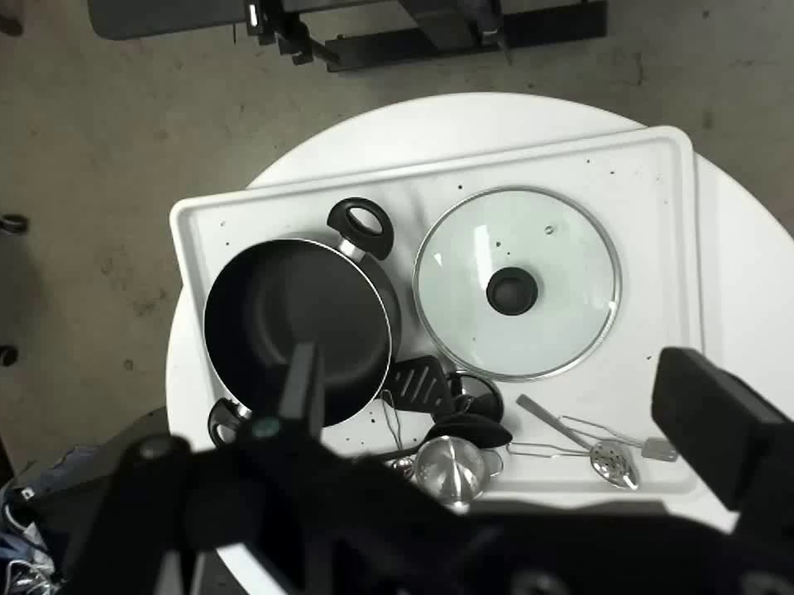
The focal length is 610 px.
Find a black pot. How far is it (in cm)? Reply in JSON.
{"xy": [306, 306], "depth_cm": 84.7}
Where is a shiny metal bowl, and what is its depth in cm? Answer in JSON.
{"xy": [452, 468], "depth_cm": 75.3}
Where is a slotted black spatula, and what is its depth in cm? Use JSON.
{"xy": [421, 385], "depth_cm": 80.6}
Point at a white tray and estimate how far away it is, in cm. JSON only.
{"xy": [661, 248], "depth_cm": 69.4}
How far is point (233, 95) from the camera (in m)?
1.559
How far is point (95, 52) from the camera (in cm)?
162.4
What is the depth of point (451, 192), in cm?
74.8
